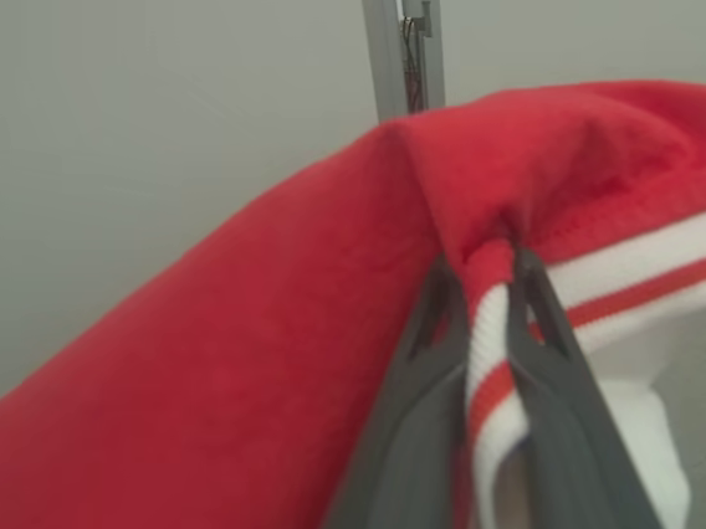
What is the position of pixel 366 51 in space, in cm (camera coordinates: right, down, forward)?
(1.3, -20.5, 58.7)

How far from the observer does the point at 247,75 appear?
1.926ft

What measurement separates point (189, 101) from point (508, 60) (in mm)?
311

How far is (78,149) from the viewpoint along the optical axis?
0.607m

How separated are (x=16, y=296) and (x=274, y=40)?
35.6cm

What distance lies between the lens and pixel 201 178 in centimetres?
63.4

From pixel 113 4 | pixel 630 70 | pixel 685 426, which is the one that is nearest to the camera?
pixel 685 426

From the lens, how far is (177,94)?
0.590 m

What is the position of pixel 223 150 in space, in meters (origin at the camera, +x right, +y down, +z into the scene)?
(-0.120, -0.110, 0.622)

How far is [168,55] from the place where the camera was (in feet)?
1.877

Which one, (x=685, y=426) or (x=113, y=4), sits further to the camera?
(x=113, y=4)

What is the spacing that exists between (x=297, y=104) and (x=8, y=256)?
0.305m

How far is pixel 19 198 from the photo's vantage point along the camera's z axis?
2.052ft

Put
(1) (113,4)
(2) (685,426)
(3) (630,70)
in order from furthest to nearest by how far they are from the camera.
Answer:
(3) (630,70)
(1) (113,4)
(2) (685,426)

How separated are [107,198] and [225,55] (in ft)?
0.584

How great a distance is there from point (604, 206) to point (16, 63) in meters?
0.584

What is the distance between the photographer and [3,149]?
23.65 inches

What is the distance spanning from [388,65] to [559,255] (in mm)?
536

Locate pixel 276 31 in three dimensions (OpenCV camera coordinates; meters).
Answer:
(-0.067, -0.211, 0.569)

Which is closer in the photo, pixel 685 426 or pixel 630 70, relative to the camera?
pixel 685 426

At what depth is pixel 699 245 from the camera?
0.094 m

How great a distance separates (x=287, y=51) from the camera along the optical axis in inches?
22.82
